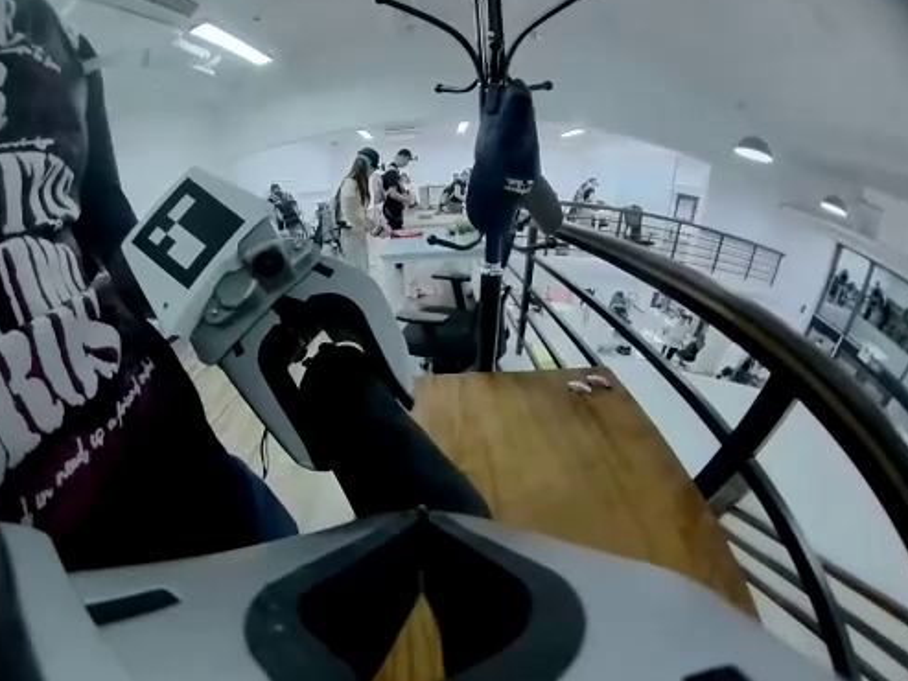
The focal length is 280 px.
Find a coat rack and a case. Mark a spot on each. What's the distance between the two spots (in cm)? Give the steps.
Coat rack: at (490, 324), depth ≈ 66.0 cm
Case: at (369, 429), depth ≈ 14.3 cm
Gap across the image ≈ 24.6 cm
Depth gap = 66.0 - 14.3 = 51.7 cm
Distance = √(gap across the image² + depth gap²) = √(24.6² + 51.7²) = 57.3 cm
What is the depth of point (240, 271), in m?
0.145
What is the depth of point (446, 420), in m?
0.555
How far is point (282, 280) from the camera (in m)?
0.159
